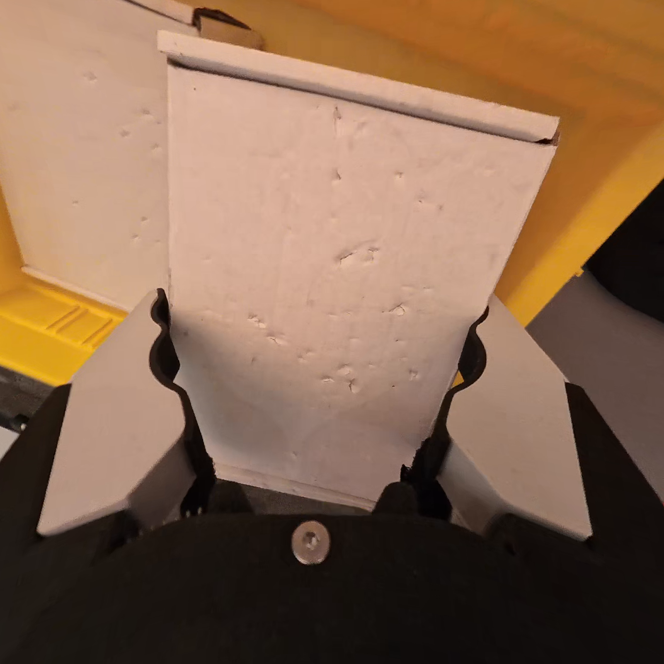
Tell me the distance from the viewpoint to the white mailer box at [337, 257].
Depth: 106 mm.
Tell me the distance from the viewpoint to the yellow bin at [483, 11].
Depth: 89 mm.
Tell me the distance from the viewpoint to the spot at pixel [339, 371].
Depth: 127 mm.
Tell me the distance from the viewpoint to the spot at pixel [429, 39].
Depth: 124 mm.
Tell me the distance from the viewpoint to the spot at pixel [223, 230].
Depth: 104 mm.
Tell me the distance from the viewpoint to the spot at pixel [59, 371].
Depth: 183 mm.
